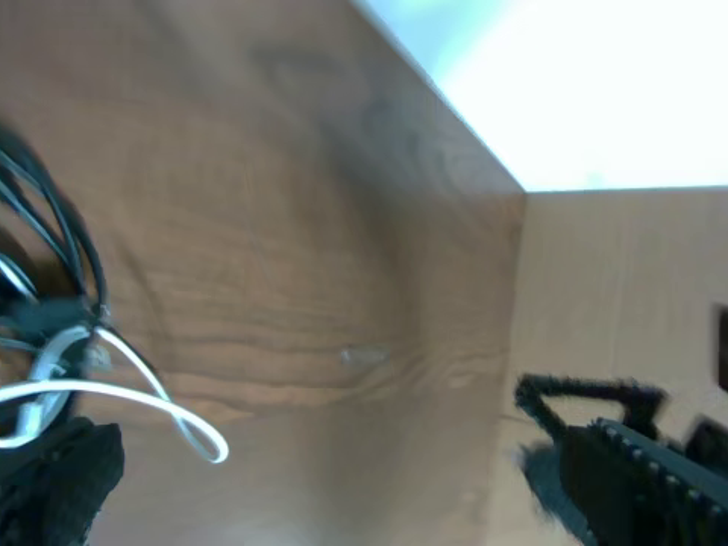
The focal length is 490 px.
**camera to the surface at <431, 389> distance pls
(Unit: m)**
0.623 meters.

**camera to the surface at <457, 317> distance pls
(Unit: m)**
0.681 meters.

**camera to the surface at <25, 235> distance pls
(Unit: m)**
0.217 meters.

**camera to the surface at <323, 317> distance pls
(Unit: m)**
0.418 meters.

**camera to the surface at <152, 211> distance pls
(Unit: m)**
0.272 meters.

